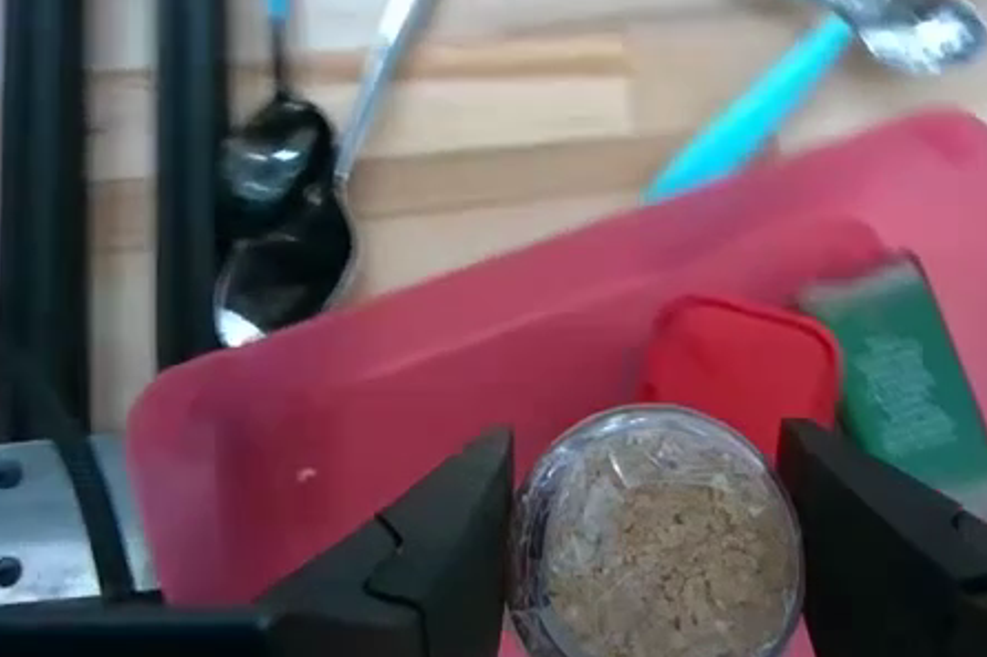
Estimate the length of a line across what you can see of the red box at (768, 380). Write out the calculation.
Actual span ≈ 4.8 cm
Opposite edges: (655, 323), (834, 414)
Span in the image = √((834 − 655)² + (414 − 323)²) = 201 px
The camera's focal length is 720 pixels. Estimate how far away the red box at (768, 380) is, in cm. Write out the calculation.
Distance from the camera = focal length × actual span / span in the image = 720 × 4.8 / 201 = 17.2 cm
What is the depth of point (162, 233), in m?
0.247
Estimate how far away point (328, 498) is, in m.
0.252
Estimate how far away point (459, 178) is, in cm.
26.7
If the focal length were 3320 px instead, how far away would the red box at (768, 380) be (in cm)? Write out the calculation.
Distance from the camera = focal length × actual span / span in the image = 3320 × 4.8 / 201 = 79.3 cm
